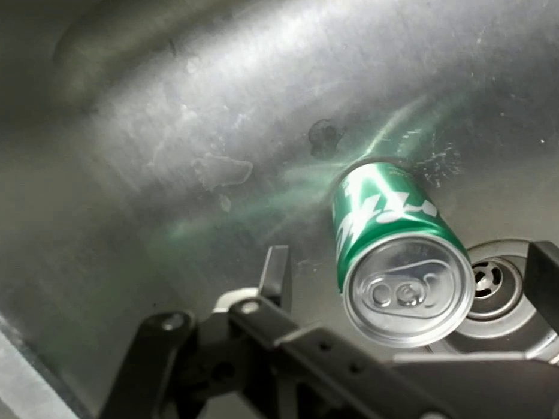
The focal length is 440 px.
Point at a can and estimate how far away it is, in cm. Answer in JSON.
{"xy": [405, 276], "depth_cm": 17.6}
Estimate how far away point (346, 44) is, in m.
0.240
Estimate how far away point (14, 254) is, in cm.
17.4
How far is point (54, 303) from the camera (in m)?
0.182
